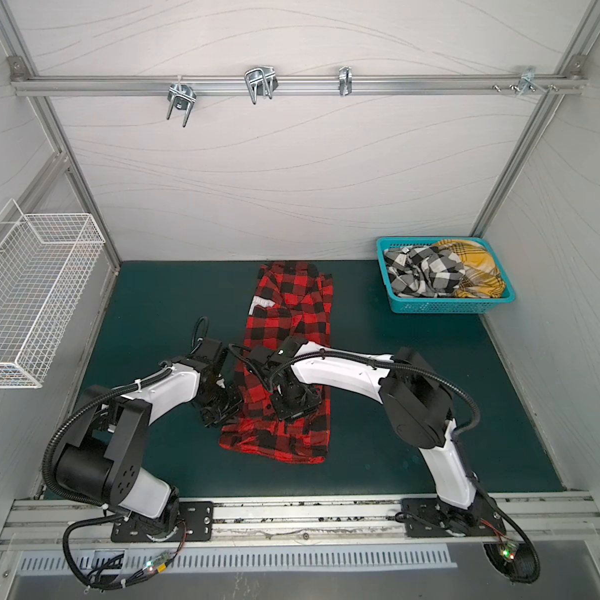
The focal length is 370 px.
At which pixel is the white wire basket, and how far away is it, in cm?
(2, 319), 69.8 cm
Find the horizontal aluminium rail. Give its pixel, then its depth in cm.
(178, 88), 79.8 cm
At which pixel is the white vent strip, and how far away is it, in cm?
(128, 561), 71.1 cm
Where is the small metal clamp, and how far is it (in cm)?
(345, 86), 80.1 cm
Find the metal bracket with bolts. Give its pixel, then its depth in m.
(528, 78), 0.787 m
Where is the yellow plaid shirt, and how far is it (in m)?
(481, 277), 1.052 m
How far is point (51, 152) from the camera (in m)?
0.933
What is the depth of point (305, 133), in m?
0.926
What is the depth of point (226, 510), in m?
0.775
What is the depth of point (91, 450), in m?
0.458
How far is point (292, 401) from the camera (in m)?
0.771
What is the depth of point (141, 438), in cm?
46.9
